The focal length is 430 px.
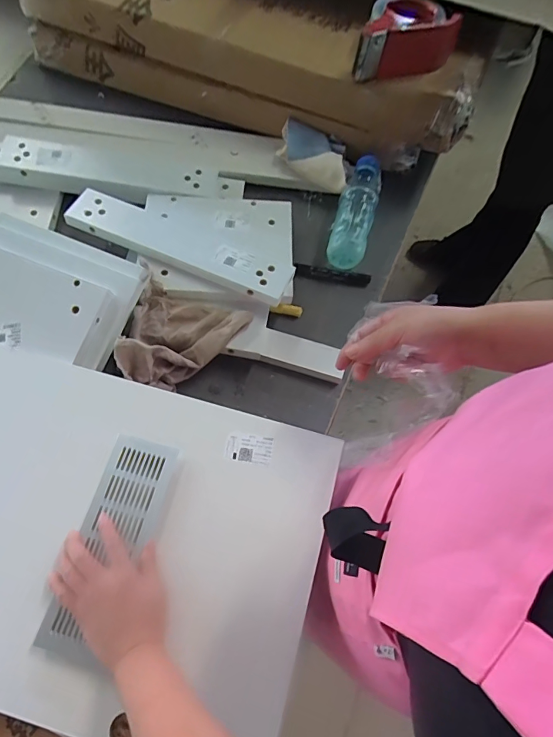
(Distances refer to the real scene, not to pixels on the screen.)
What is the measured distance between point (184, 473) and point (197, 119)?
69.6 cm

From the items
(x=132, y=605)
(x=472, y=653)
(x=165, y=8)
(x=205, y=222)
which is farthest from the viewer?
(x=165, y=8)

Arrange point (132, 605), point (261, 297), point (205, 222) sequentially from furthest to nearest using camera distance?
point (205, 222), point (261, 297), point (132, 605)

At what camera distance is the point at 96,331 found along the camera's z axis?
580 millimetres

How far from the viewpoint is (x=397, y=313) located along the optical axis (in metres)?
0.471

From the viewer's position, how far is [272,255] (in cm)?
70.5

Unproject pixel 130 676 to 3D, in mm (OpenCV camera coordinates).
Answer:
(-133, 282, 337)

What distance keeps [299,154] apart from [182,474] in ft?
2.010

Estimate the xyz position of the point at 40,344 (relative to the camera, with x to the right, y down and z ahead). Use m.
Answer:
(-0.326, -0.028, 0.573)

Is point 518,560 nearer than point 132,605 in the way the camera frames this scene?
Yes

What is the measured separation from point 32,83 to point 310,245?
62.8 cm

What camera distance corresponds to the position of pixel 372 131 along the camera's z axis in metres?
0.834

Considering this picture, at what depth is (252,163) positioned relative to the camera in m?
0.833

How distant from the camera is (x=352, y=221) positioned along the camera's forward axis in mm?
750

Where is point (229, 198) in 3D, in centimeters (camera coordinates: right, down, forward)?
(-8.9, -27.3, 79.2)

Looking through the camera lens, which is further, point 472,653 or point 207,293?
point 207,293

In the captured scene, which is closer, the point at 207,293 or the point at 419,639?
the point at 419,639

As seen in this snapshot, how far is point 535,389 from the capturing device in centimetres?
29.1

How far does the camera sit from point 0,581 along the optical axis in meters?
0.448

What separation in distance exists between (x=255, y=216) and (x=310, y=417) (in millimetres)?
346

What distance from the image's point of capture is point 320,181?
0.844 meters

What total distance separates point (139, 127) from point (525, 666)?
933mm

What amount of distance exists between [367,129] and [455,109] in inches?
5.14
